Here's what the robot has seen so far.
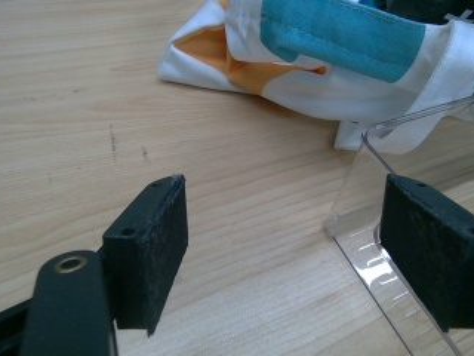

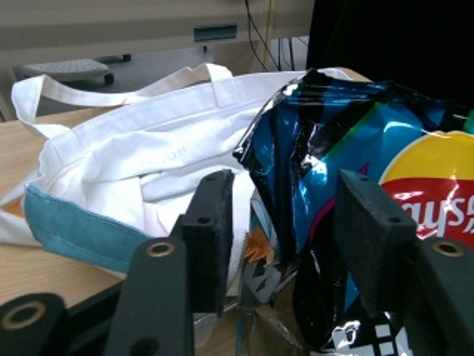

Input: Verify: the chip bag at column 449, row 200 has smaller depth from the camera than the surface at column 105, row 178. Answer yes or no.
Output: yes
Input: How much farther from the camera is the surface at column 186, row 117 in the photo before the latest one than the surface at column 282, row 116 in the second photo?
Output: 13.1 cm
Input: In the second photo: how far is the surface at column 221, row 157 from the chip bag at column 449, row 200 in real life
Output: 25.1 cm
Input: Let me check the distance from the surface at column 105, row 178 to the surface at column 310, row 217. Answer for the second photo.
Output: 24.1 cm
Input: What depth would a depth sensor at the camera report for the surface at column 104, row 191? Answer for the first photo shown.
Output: 21.8 cm
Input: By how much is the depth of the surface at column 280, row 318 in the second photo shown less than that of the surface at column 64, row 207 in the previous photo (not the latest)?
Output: 8.8 cm
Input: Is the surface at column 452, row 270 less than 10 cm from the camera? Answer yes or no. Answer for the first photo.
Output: yes
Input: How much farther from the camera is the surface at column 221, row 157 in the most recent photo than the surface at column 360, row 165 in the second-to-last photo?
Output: 20.1 cm
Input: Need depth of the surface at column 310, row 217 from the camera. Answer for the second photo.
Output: 12.8 cm
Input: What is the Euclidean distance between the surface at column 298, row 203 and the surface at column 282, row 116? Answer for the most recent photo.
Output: 3.9 cm
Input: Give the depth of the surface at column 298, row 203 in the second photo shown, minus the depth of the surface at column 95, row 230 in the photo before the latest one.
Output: -6.8 cm
